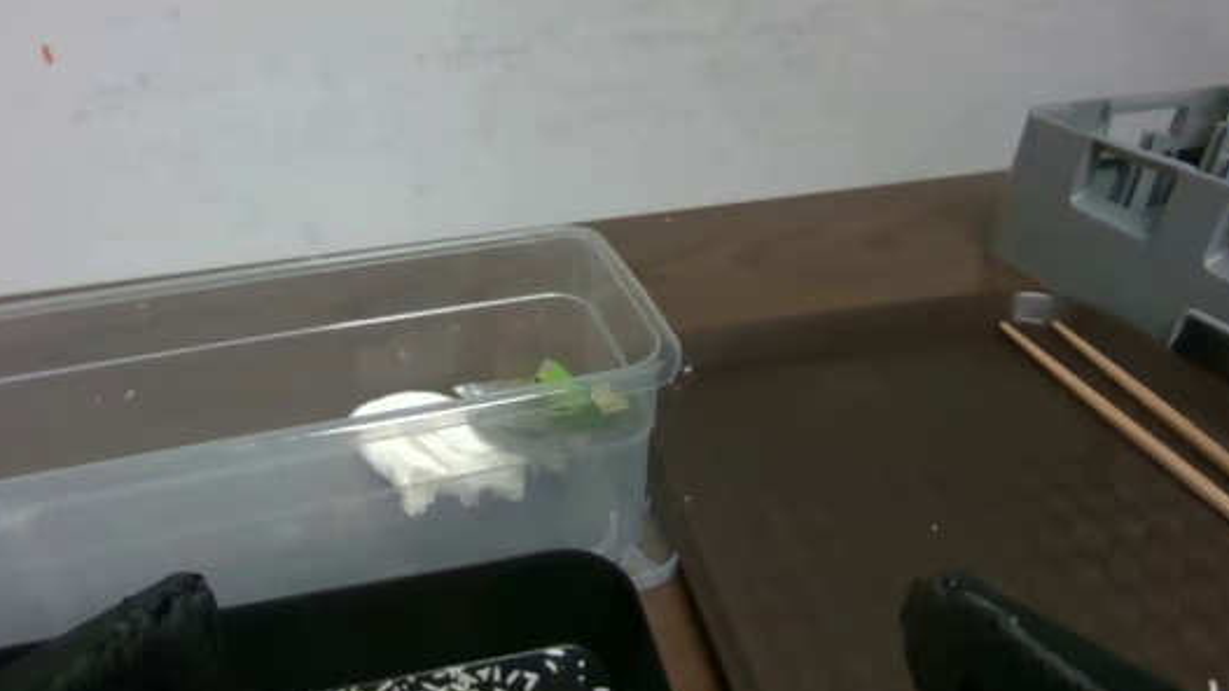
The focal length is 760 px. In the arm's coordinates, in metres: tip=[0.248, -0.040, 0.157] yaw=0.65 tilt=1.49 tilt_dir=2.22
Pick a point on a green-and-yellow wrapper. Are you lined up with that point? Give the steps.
Green-and-yellow wrapper: at (573, 391)
Going straight down, the gripper lands: below the picture
Offset right in the picture ~ 0.003 m
Offset up in the picture ~ 0.146 m
Picture right, in the arm's axes = (cos(yaw), sin(yaw)) = (cos(0.65), sin(0.65)) = (0.796, 0.605)
Picture up, in the arm's axes = (-sin(yaw), cos(yaw)) = (-0.605, 0.796)
Move = offset right * picture right + offset up * picture up = 0.003 * (0.796, 0.605) + 0.146 * (-0.605, 0.796) = (-0.086, 0.118) m
Goal = tip + move = (0.248, -0.040) + (-0.086, 0.118) = (0.162, 0.078) m
Length of the move = sqrt((-0.086)**2 + 0.118**2) = 0.146 m
Lined up (within 0.02 m)? 0.146 >= 0.02, so no
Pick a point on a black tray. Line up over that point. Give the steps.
Black tray: at (417, 601)
Going straight down, the gripper lands: below the picture
Offset right in the picture ~ -0.053 m
Offset up in the picture ~ 0.114 m
Picture right, in the arm's axes = (cos(yaw), sin(yaw)) = (cos(0.65), sin(0.65)) = (0.796, 0.605)
Picture up, in the arm's axes = (-sin(yaw), cos(yaw)) = (-0.605, 0.796)
Move = offset right * picture right + offset up * picture up = -0.053 * (0.796, 0.605) + 0.114 * (-0.605, 0.796) = (-0.111, 0.059) m
Goal = tip + move = (0.248, -0.040) + (-0.111, 0.059) = (0.137, 0.019) m
Length of the move = sqrt((-0.111)**2 + 0.059**2) = 0.126 m
Lined up already (within 0.02 m)? 0.126 >= 0.02, so no
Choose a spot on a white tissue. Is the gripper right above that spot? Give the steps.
White tissue: at (438, 458)
Going straight down, the gripper lands: below the picture
Offset right in the picture ~ -0.043 m
Offset up in the picture ~ 0.137 m
Picture right, in the arm's axes = (cos(yaw), sin(yaw)) = (cos(0.65), sin(0.65)) = (0.796, 0.605)
Picture up, in the arm's axes = (-sin(yaw), cos(yaw)) = (-0.605, 0.796)
Move = offset right * picture right + offset up * picture up = -0.043 * (0.796, 0.605) + 0.137 * (-0.605, 0.796) = (-0.117, 0.083) m
Goal = tip + move = (0.248, -0.040) + (-0.117, 0.083) = (0.131, 0.043) m
Length of the move = sqrt((-0.117)**2 + 0.083**2) = 0.143 m
Lined up (within 0.02 m)? 0.143 >= 0.02, so no
